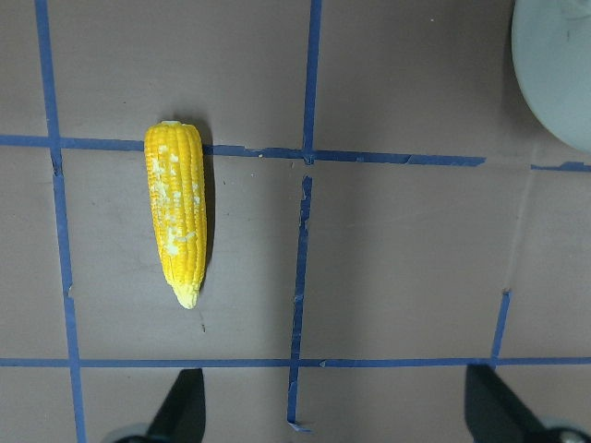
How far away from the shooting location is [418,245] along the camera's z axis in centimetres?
46.3

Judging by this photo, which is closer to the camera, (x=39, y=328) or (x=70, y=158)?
(x=70, y=158)

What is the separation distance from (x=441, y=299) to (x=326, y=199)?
0.587 feet

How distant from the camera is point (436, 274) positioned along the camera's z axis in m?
0.475

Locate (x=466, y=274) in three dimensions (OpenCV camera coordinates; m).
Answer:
(0.188, 0.057, 0.478)

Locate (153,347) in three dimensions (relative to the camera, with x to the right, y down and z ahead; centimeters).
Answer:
(-15.8, 13.6, 46.9)

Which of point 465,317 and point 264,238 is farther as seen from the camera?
point 465,317

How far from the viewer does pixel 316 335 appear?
0.483 meters

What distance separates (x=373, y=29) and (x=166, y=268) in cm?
29.7

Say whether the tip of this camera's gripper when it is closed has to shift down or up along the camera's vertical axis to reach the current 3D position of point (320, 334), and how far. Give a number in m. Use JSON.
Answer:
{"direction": "down", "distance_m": 0.068}

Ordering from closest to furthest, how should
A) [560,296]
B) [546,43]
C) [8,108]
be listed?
1. [546,43]
2. [8,108]
3. [560,296]

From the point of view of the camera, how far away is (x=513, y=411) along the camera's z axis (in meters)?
0.114

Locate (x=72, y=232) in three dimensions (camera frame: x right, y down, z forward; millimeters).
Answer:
(-224, 9, 425)

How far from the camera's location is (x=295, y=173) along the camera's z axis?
16.86 inches

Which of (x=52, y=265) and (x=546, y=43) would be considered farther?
(x=52, y=265)

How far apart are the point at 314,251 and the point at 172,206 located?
15.5cm

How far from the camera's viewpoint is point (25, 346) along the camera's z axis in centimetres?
45.5

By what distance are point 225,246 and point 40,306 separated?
0.202 m

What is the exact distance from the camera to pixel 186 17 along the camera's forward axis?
0.380 m

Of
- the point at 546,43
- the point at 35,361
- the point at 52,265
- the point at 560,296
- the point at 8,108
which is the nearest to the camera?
the point at 546,43

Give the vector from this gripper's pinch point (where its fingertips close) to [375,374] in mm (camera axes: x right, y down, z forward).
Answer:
(79, 121, 345)

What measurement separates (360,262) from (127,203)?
247mm

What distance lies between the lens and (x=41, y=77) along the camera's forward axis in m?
0.383

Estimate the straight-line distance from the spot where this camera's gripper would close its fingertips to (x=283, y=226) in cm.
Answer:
29.0

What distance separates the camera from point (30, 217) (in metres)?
0.417

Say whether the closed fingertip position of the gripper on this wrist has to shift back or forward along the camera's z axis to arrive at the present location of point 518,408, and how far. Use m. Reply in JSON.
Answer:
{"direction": "back", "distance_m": 0.046}

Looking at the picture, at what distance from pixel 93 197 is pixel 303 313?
0.808 ft
